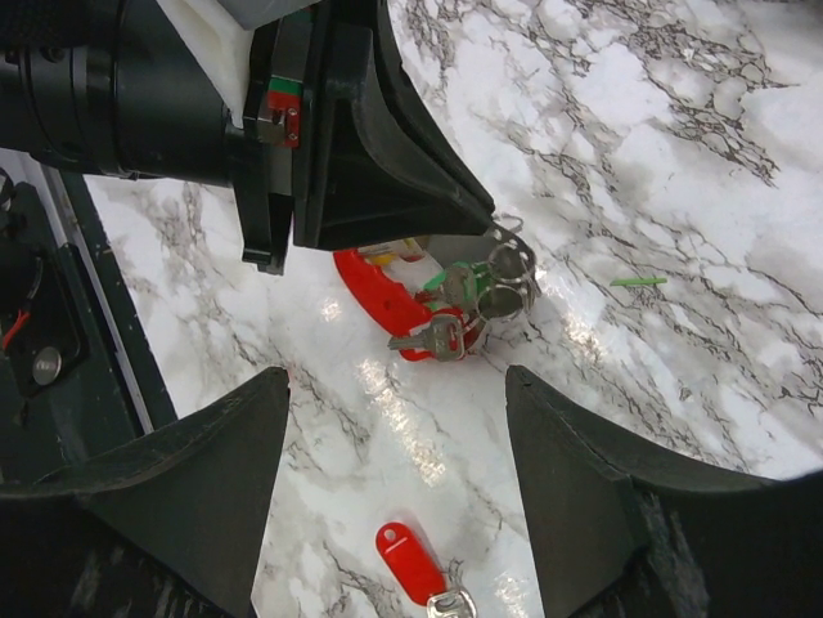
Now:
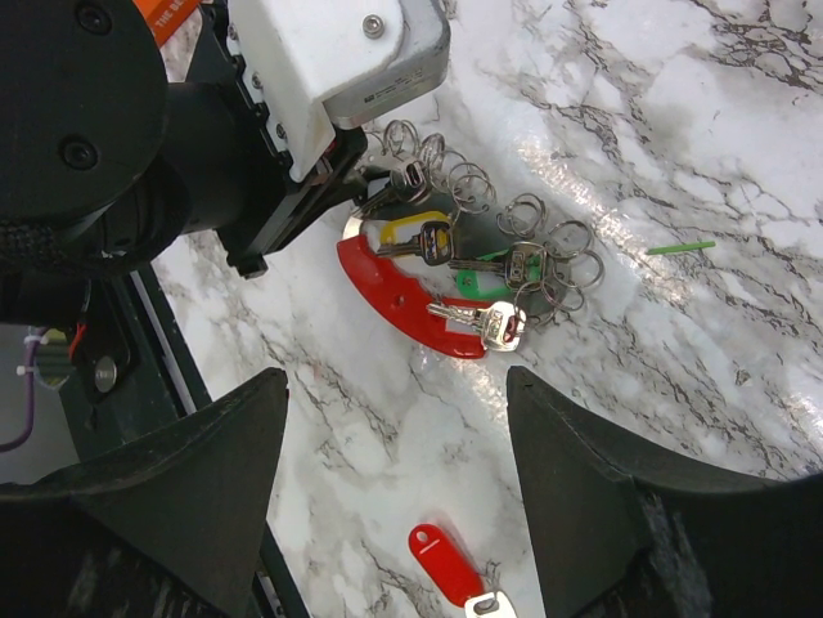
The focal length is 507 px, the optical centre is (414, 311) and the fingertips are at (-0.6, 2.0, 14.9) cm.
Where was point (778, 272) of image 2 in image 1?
[716, 307]
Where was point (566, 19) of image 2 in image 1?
[551, 82]
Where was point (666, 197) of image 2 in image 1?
[628, 238]
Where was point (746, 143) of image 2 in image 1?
[693, 201]
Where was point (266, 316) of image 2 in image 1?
[241, 316]
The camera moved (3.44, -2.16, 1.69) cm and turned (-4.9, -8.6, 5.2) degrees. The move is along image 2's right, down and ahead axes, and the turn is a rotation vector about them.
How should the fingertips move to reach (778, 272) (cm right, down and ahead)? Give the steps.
In image 1: (716, 307)
Lens distortion: small
With the camera's turn undone = (716, 307) rotated by (4.9, 8.6, -5.2) degrees = (829, 226)
Shift in x = 829 - 778 = 51 px
Pixels from centre = 829 - 414 = 415 px
Depth = (focal length · move right - pixels from centre · move ahead) / shift = (507 · 3.44 - 415 · 1.69) / 51 = (1744.08 - 701.35) / 51 = 1042.73 / 51 = 20.4 cm
Right of the camera ≈ 14.9 cm
Down from the camera ≈ -1.6 cm
From the fingertips = (right, down, depth) - fingertips = (14.9, -1.6, 20.4) - (-0.6, 2.0, 14.9) = (15.5, -3.6, 5.5) cm
Between the fingers? no
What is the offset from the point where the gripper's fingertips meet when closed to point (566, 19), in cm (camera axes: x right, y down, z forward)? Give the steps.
In image 1: (551, 82)
Lens distortion: small
With the camera's turn undone = (551, 82) rotated by (4.9, 8.6, -5.2) degrees = (619, -3)
Shift in x = 619 - 566 = 53 px
Pixels from centre = 619 - 414 = 205 px
Depth = (focal length · move right - pixels from centre · move ahead) / shift = (507 · 3.44 - 205 · 1.69) / 53 = (1744.08 - 346.45) / 53 = 1397.63 / 53 = 26.4 cm
Right of the camera ≈ 8.0 cm
Down from the camera ≈ -15.4 cm
From the fingertips = (right, down, depth) - fingertips = (8.0, -15.4, 26.4) - (-0.6, 2.0, 14.9) = (8.6, -17.4, 11.5) cm
Between the fingers? no
